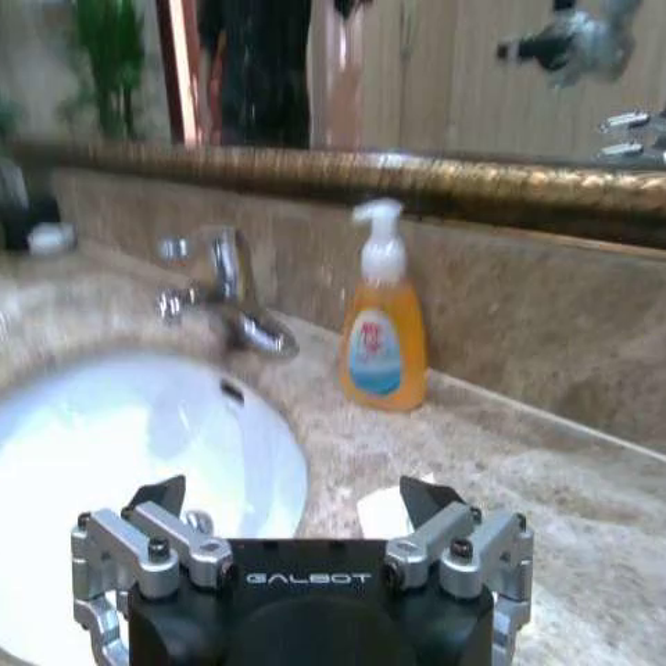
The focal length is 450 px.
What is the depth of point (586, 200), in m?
0.361
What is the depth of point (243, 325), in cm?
57.7
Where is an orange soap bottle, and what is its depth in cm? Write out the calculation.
Pixel: (385, 340)
Opposite edges: (350, 305), (418, 305)
Apparent size = 418 - 350 = 68 px
Actual size ≈ 6.6 cm
Depth = focal length × actual size / apparent size = 450 × 6.6 / 68 = 43.7 cm
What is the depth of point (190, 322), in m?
0.671
